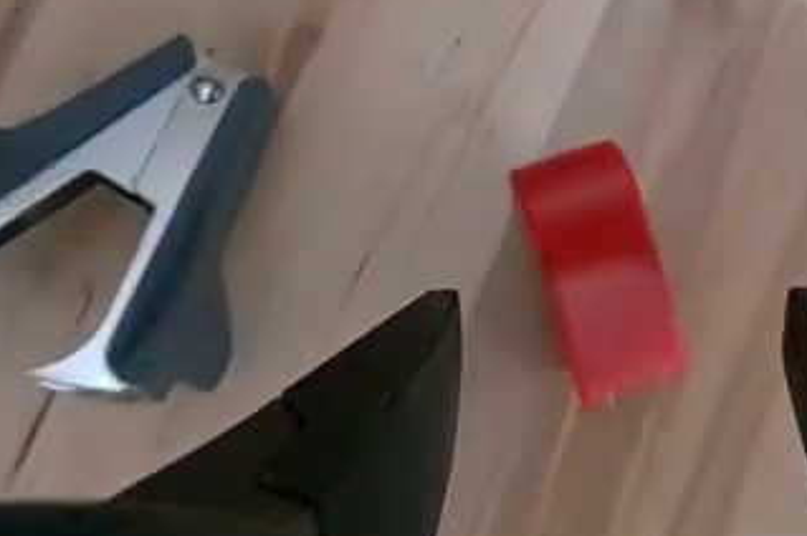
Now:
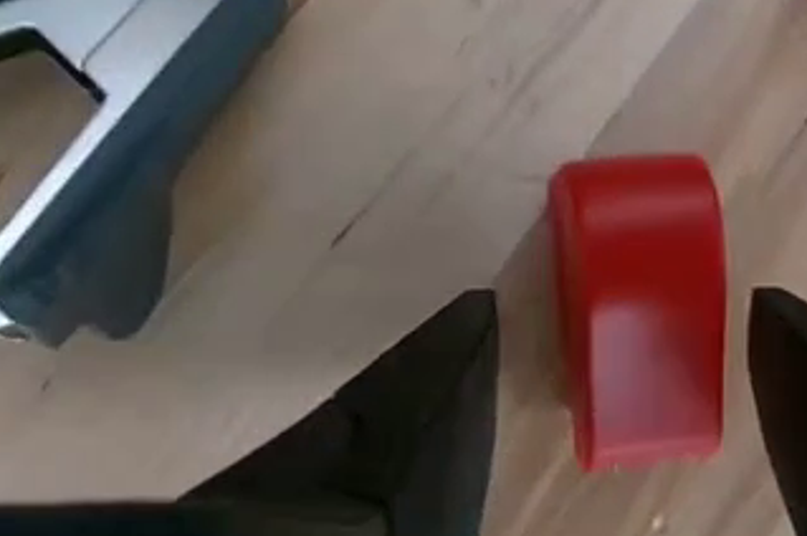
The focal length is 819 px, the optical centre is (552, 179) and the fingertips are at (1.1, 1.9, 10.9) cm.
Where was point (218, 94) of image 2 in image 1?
[240, 184]
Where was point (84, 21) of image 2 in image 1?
[127, 155]
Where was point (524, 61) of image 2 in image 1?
[472, 100]
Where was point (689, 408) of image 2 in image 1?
[653, 342]
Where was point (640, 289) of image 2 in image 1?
[588, 258]
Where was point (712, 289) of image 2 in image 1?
[646, 243]
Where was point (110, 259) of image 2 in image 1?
[185, 328]
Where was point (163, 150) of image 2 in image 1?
[207, 237]
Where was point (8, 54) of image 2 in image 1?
[78, 193]
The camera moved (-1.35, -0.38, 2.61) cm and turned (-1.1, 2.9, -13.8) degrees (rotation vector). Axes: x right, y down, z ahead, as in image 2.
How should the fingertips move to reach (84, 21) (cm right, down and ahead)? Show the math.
Same point in image 1: (127, 155)
Lens distortion: small
Corrected for the turn = (127, 155) rotated by (1.1, -2.9, 13.8) degrees = (93, 30)
Shift in x = 93 - 84 = 9 px, too small to triangulate
Depth by eye: about 9.7 cm
Right of the camera = (x - centre x) * depth / focal length = (84 - 552) * 9.7 / 819 = -5.5 cm
Down from the camera = (y - centre y) * depth / focal length = (21 - 179) * 9.7 / 819 = -1.9 cm
Offset = (right, down, depth) - fingertips = (-5.5, -1.9, 9.7) - (1.1, 1.9, 10.9) = (-6.6, -3.8, -1.2) cm
Between the fingers? no
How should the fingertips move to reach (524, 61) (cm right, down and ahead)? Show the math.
Same point in image 1: (472, 100)
Lens distortion: small
Corrected for the turn = (472, 100) rotated by (1.1, -2.9, 13.8) degrees = (453, 62)
Shift in x = 453 - 524 = -71 px
Pixels from centre = 453 - 552 = -99 px
Depth = (focal length * move right - pixels from centre * move ahead) / shift = (819 * (-1.35) - (-99) * 2.61) / (-71) = (-1105.65 - (-258.39)) / (-71) = -847.26 / (-71) = 11.9 cm
Right of the camera = (x - centre x) * depth / focal length = (524 - 552) * 11.9 / 819 = -0.4 cm
Down from the camera = (y - centre y) * depth / focal length = (61 - 179) * 11.9 / 819 = -1.7 cm
Offset = (right, down, depth) - fingertips = (-0.4, -1.7, 11.9) - (1.1, 1.9, 10.9) = (-1.5, -3.6, 1.0) cm
Between the fingers? no
